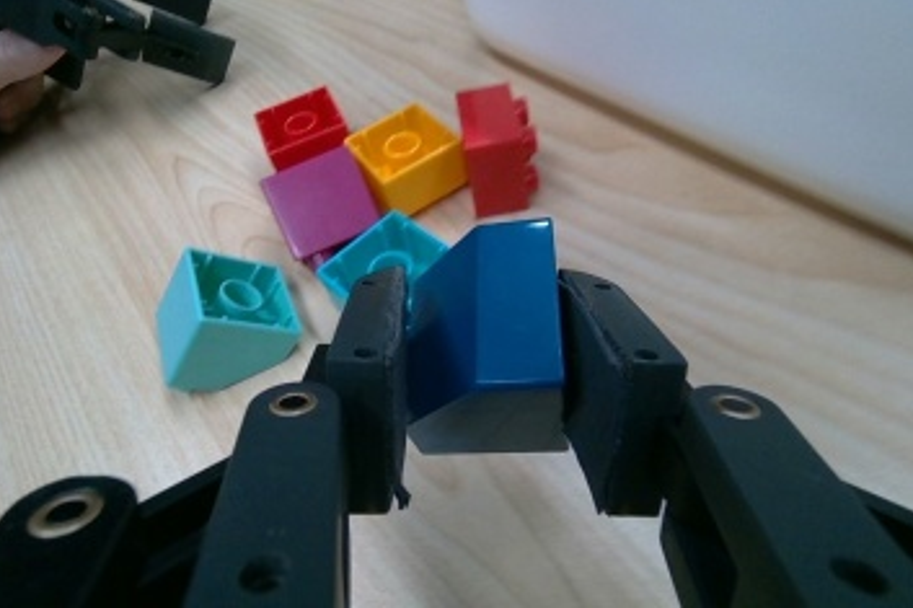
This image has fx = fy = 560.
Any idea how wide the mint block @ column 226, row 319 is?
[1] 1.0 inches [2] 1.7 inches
[2]

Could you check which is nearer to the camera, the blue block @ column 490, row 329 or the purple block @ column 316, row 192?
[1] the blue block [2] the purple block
[1]

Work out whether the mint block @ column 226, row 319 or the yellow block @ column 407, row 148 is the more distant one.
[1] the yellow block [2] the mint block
[1]

